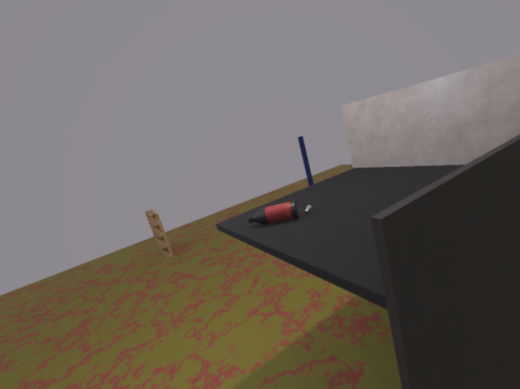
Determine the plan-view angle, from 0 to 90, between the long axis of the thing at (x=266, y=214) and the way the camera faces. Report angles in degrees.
Approx. 76°
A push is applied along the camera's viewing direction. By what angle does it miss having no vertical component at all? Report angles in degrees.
Approx. 12°
